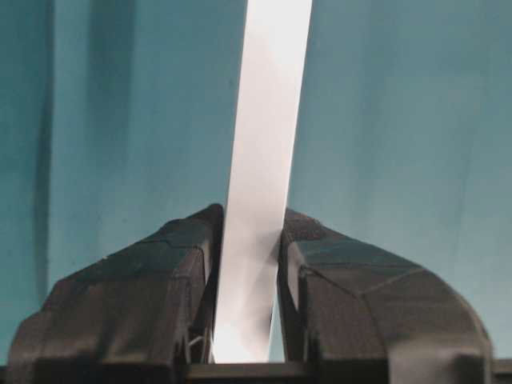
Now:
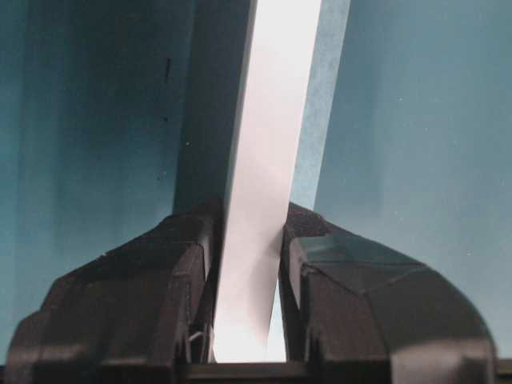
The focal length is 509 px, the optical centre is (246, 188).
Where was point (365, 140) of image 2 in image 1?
[314, 125]
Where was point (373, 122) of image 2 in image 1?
[316, 118]
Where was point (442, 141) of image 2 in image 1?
[346, 124]
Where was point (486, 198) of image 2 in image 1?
[369, 147]
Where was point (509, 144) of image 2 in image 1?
[375, 124]
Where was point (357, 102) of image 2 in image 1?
[309, 110]
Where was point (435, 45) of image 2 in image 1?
[339, 85]
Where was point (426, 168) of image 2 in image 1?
[341, 136]
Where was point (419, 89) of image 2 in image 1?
[334, 103]
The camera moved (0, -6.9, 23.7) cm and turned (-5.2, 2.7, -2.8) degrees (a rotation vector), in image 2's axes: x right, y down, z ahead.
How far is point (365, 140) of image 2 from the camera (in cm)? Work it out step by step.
In image 1: (314, 125)
Lens distortion: small
Without the rotation = (314, 125) rotated by (5.2, -2.7, 2.8) degrees = (295, 81)
Disparity in x = 295 - 365 = -70 px
Pixels from centre = 295 - 246 = 49 px
Depth = (focal length × move right - pixels from centre × move ahead) / disparity = (509 × 0 - 49 × 23.7) / (-70) = (0 - 1161.3) / (-70) = -1161.3 / (-70) = 16.6 cm
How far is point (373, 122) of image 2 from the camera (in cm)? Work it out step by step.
In image 1: (316, 118)
Lens distortion: small
Without the rotation = (316, 118) rotated by (5.2, -2.7, 2.8) degrees = (297, 74)
Disparity in x = 297 - 373 = -76 px
Pixels from centre = 297 - 246 = 51 px
Depth = (focal length × move right - pixels from centre × move ahead) / disparity = (509 × 0 - 51 × 23.7) / (-76) = (0 - 1208.7) / (-76) = -1208.7 / (-76) = 15.9 cm
